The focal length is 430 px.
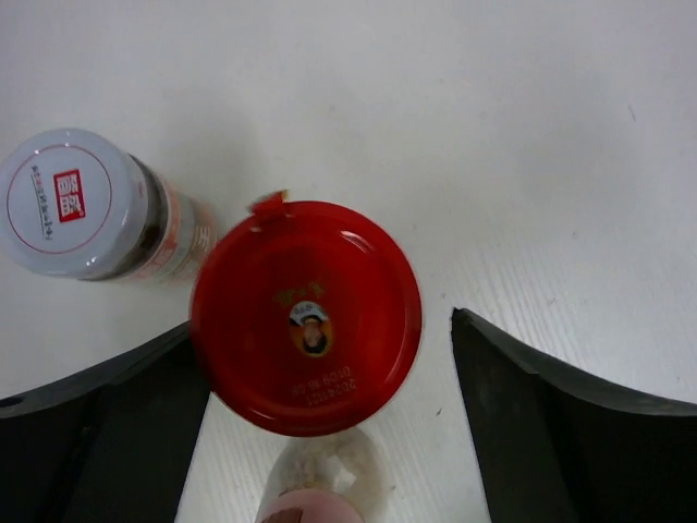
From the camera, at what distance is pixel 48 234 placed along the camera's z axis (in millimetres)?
168

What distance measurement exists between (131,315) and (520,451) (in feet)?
0.789

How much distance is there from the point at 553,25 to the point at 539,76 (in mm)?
35

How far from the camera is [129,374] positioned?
9.0cm

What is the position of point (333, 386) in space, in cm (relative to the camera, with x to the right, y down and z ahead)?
(-0.5, 3.3, 11.8)

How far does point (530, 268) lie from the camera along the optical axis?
0.249 m

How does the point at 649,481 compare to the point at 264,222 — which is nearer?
the point at 649,481

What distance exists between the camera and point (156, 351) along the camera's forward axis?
10.6cm

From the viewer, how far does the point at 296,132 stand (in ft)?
0.878

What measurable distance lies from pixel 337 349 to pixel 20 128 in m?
0.292

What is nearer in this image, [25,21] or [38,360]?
[38,360]

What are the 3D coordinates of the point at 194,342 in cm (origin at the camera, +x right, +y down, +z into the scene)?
(-4.4, 2.2, 12.1)

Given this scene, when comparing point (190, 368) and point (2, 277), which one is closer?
point (190, 368)

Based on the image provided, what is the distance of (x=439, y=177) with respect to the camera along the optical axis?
0.258 meters

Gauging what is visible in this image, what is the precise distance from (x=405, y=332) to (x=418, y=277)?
0.137 metres

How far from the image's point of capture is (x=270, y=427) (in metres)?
0.118

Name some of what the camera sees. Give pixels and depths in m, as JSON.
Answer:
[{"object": "red-lidded jar", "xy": [308, 317], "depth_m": 0.120}]

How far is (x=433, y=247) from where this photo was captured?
0.254 meters
